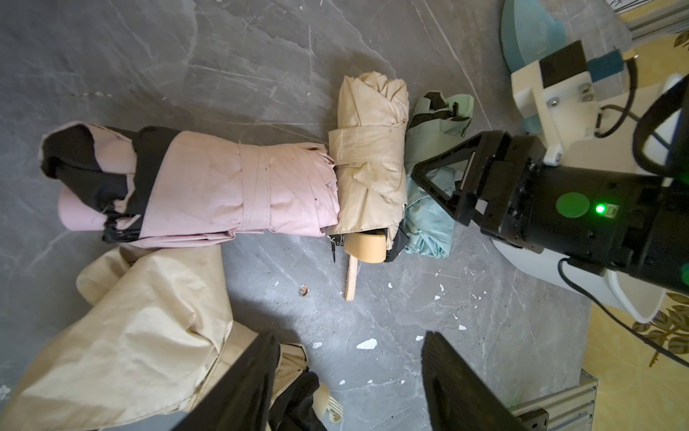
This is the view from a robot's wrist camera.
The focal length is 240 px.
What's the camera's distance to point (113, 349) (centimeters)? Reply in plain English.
The distance between the lens and point (113, 349) is 13 centimeters.
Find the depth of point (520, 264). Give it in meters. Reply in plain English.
In camera coordinates, point (520, 264) has a depth of 0.35 meters.
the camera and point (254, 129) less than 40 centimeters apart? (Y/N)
Y
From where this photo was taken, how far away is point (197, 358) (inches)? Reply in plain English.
From where the picture was taken, point (197, 358) is about 6 inches away.
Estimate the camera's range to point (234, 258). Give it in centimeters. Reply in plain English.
Along the camera's viewing axis, point (234, 258) is 21 centimeters out.
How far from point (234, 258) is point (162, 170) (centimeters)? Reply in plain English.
The distance separating point (162, 170) and point (234, 258) is roughly 10 centimeters.
